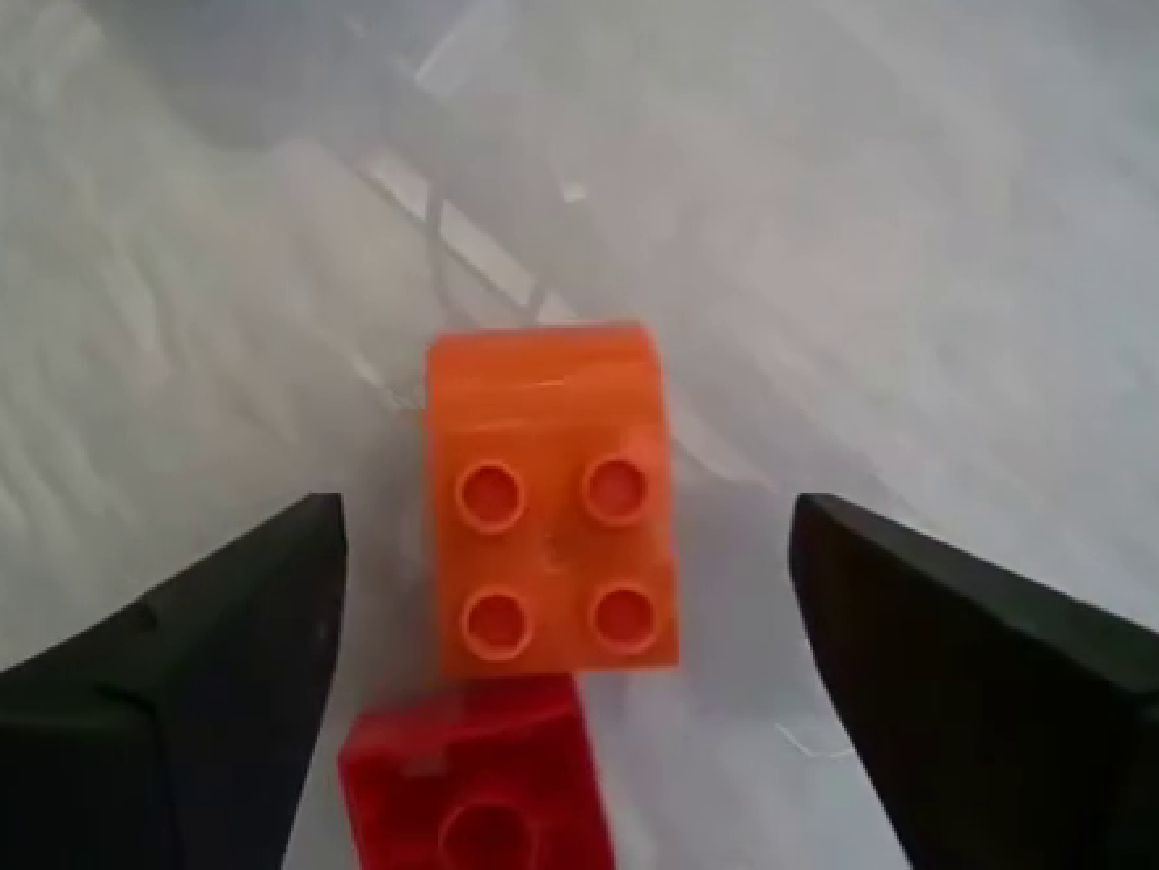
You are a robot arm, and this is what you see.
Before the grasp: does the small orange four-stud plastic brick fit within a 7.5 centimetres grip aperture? yes
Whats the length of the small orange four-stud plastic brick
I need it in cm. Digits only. 4.7
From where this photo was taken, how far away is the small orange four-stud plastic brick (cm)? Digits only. 11.3
